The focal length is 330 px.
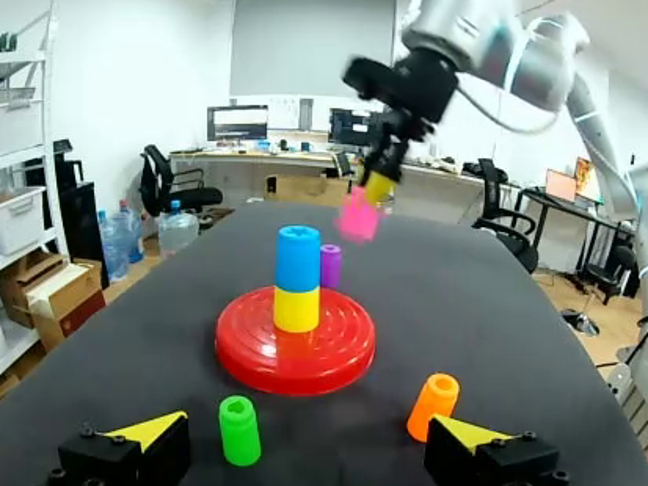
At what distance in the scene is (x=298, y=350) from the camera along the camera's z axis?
0.296m

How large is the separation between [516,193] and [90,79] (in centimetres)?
333.9

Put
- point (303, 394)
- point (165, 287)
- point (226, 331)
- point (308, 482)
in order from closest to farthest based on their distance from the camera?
point (308, 482), point (303, 394), point (226, 331), point (165, 287)

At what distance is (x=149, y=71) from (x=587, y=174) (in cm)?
382.8

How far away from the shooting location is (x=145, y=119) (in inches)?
86.69

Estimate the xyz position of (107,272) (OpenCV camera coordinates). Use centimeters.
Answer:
(-137.5, 12.9, 177.8)

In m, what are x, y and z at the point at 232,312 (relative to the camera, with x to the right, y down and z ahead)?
(-0.101, 0.076, 0.352)

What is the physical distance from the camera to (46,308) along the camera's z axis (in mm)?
1009

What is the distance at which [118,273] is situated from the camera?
1.899 metres

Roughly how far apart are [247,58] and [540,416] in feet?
11.899

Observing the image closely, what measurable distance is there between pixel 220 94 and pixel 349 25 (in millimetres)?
1481

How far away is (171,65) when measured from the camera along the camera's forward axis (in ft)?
7.661

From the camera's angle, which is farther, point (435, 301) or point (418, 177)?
point (418, 177)

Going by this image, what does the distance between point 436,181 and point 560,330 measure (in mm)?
2555

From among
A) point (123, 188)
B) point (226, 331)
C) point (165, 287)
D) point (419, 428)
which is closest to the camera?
point (419, 428)

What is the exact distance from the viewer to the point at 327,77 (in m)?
2.932

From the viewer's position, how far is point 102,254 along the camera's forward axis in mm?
1684

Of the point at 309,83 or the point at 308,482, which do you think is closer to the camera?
the point at 308,482

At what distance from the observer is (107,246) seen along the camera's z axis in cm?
182.6

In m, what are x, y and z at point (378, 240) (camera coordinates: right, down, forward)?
(0.121, -0.007, 0.730)

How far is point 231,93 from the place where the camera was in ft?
10.328

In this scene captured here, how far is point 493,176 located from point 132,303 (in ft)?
7.844

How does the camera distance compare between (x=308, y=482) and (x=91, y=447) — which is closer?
(x=91, y=447)
